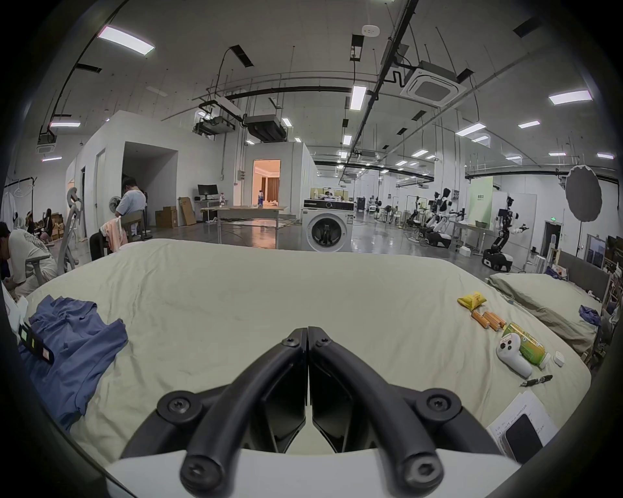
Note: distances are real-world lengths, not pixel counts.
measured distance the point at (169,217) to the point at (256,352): 5.746 meters
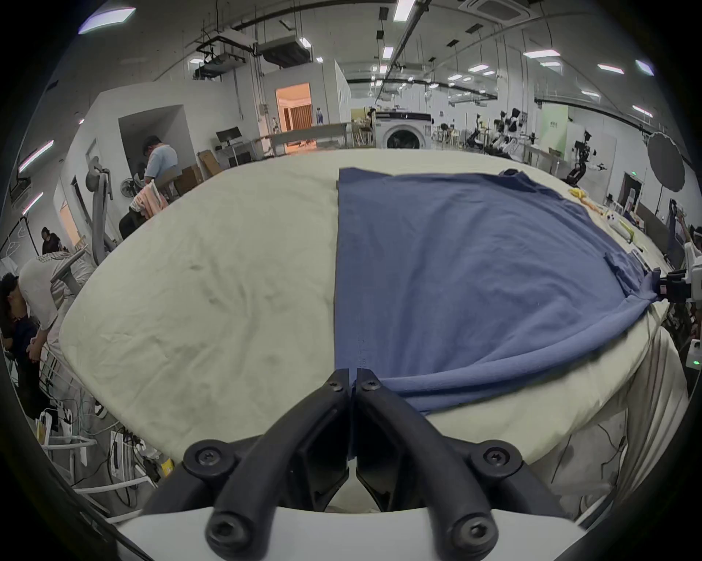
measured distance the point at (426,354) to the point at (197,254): 0.308 meters
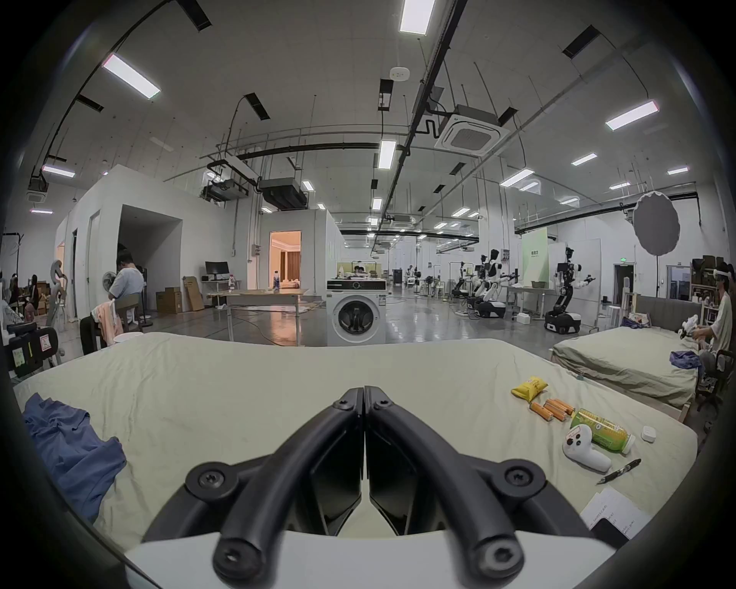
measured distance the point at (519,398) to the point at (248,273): 7.053 meters
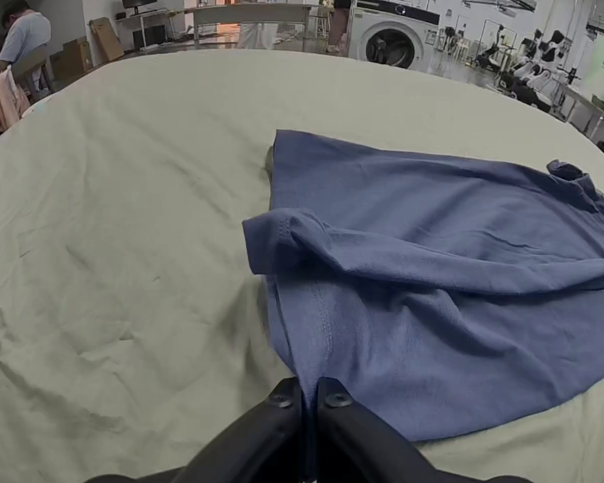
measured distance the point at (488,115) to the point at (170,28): 6.564 meters
